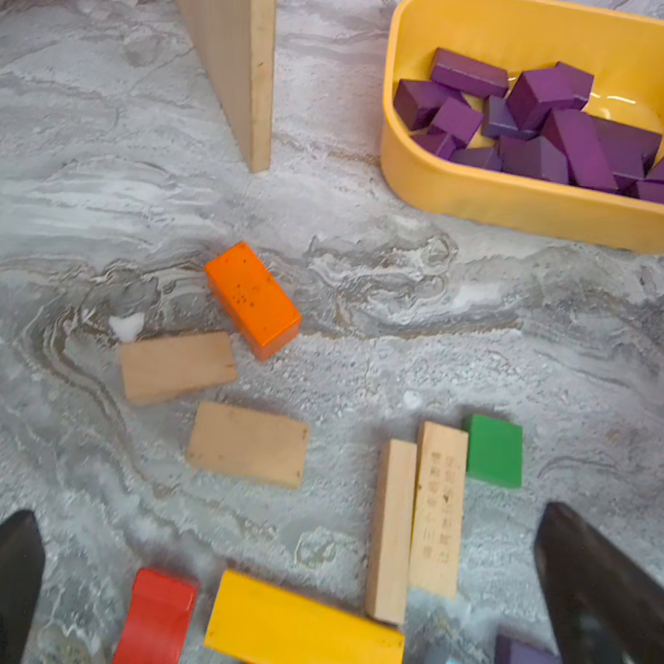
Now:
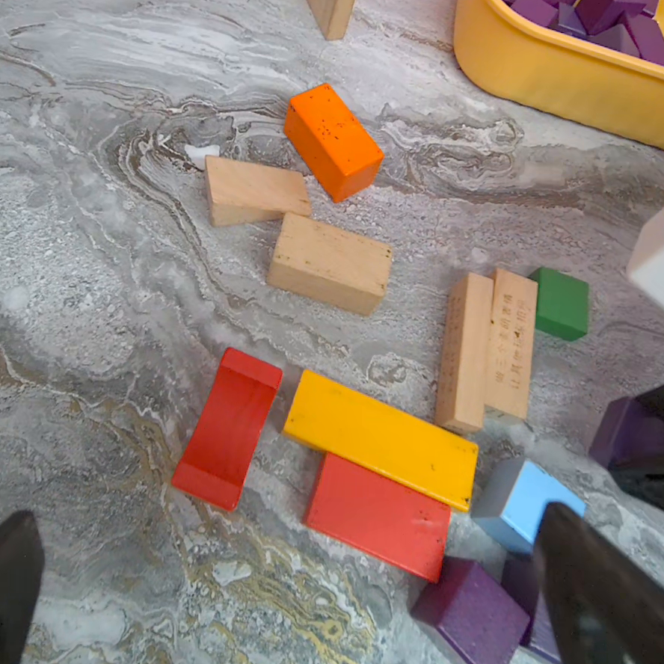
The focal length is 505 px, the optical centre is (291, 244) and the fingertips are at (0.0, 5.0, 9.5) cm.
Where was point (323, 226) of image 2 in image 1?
[238, 410]
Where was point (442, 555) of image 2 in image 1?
out of view
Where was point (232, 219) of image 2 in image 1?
[154, 401]
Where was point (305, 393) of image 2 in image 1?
[225, 599]
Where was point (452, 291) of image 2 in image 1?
[382, 449]
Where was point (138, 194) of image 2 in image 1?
[63, 381]
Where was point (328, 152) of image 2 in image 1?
[244, 320]
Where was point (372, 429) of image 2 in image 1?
[293, 633]
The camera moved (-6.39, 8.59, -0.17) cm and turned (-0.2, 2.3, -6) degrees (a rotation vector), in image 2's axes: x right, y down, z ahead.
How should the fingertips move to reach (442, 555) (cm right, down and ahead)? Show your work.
Match in image 1: out of view, so can't triangulate
Depth: about 21.8 cm
Right of the camera: about 6.5 cm
Down from the camera: about 12.6 cm
Offset = (right, down, depth) - fingertips = (6.5, 12.6, 21.8) - (0.0, 5.0, 9.5) = (6.5, 7.6, 12.3) cm
Between the fingers? no
